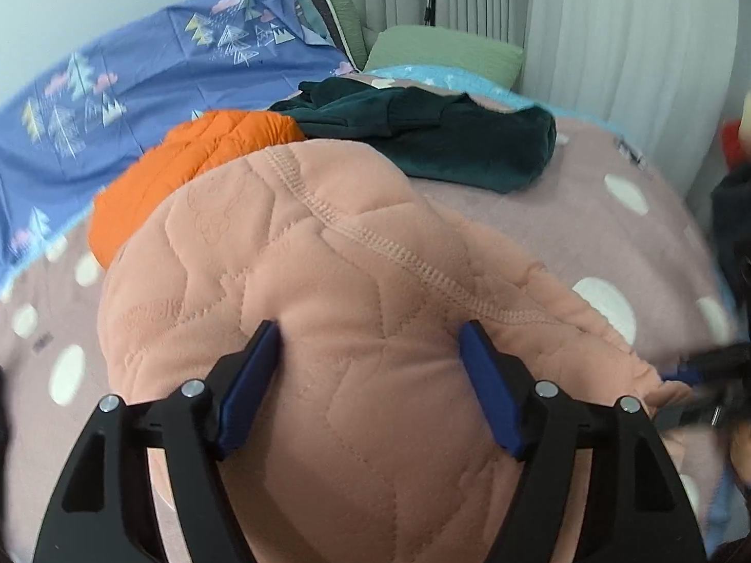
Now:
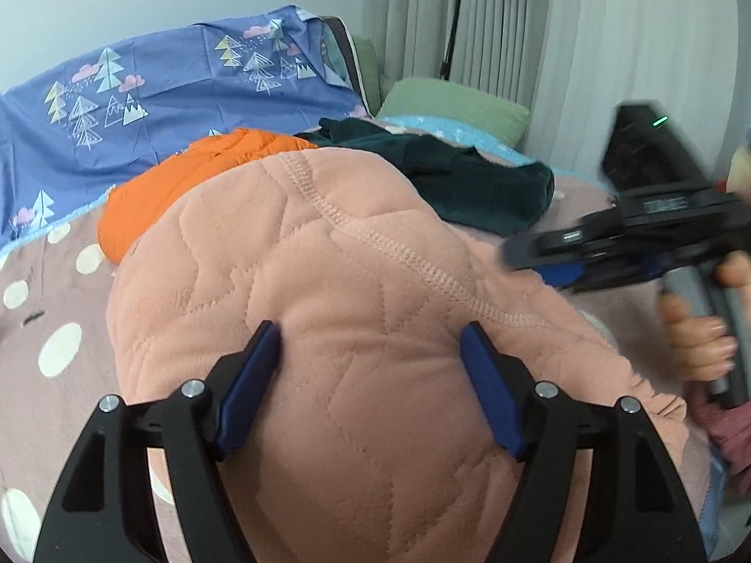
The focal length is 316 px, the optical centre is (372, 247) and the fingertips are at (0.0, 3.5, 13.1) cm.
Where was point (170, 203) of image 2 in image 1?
[152, 207]
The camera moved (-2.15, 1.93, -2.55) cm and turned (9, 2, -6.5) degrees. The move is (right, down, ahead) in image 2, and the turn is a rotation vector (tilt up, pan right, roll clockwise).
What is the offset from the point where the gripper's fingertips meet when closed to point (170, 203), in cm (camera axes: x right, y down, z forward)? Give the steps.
Same point in image 1: (152, 207)
Lens distortion: too large to triangulate
Estimated depth ~ 26.1 cm
Right of the camera ~ -19.8 cm
Down from the camera ~ -4.3 cm
From the fingertips = (right, down, depth) - fingertips = (-19.8, -4.3, 26.1) - (0.0, 3.5, 13.1) = (-19.8, -7.8, 13.0) cm
Between the fingers? no
